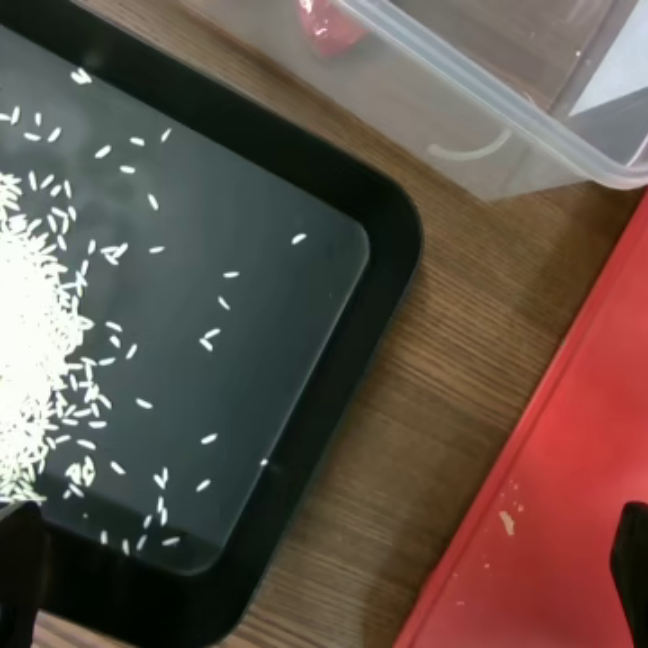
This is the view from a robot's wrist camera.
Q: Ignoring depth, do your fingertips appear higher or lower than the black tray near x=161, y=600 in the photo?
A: higher
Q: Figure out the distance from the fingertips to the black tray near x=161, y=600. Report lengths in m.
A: 0.164
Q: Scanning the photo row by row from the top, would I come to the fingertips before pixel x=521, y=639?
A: yes
